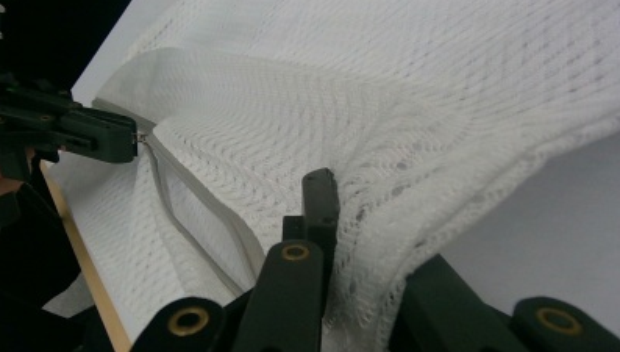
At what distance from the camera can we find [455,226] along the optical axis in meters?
0.08

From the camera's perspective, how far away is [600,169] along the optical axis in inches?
4.19

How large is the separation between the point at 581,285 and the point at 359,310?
0.08m

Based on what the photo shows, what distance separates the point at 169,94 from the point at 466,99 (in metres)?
0.22

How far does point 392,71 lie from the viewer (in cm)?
16.8

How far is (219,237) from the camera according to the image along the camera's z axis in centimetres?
17.9

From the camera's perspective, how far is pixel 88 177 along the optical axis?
0.983ft

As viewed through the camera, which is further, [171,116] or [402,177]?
[171,116]

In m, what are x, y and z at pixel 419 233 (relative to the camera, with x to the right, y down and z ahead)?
(0.024, 0.013, 0.075)

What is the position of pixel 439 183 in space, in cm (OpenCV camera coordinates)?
(3.3, 0.2, 8.6)

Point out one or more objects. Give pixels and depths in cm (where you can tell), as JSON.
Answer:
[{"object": "zipper", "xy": [185, 233], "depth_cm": 19.7}, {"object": "mesh bag", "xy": [411, 132]}]

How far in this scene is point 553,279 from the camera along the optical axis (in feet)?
0.35

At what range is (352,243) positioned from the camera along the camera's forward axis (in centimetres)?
8.1

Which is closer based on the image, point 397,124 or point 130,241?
point 397,124

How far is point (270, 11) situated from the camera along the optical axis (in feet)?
0.83

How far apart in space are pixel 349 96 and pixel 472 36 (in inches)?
2.31

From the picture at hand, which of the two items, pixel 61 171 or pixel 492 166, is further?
pixel 61 171

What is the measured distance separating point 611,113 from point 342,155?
0.09 meters
